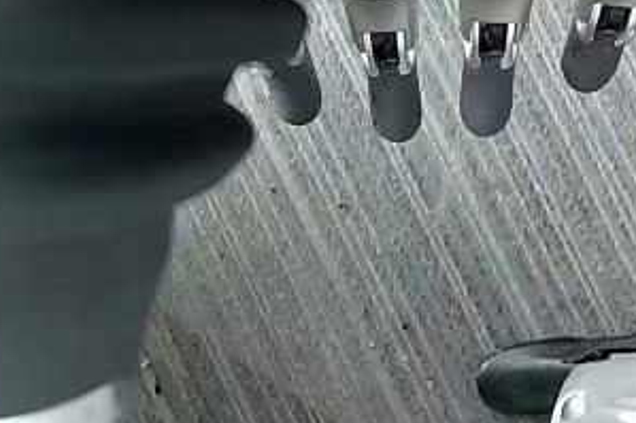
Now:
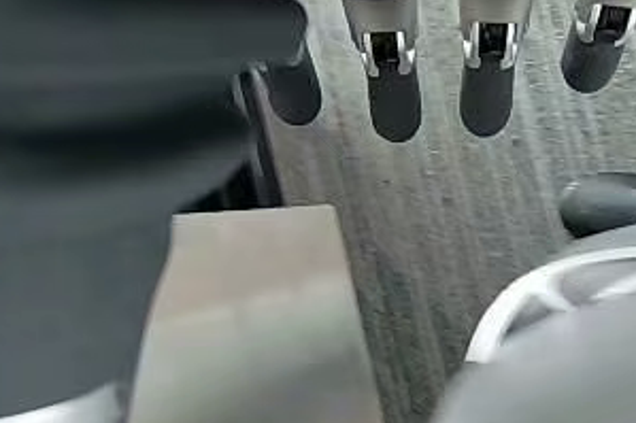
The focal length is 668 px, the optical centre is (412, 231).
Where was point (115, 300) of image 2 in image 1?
on the gripper
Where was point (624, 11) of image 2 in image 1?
on the gripper
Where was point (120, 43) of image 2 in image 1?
on the gripper
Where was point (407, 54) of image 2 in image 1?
on the gripper
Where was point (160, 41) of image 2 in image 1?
on the gripper
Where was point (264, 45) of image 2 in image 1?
on the gripper
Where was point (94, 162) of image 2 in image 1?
on the gripper
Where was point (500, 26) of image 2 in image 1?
on the gripper
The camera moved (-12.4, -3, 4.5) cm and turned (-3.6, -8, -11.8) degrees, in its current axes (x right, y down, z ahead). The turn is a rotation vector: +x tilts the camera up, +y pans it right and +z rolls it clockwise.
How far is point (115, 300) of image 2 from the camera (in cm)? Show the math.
Same point in image 1: it moves with the camera, so can't triangulate
Estimated depth ≈ 6.1 cm
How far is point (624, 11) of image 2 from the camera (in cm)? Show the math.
Same point in image 1: it moves with the camera, so can't triangulate
Estimated depth ≈ 14.3 cm
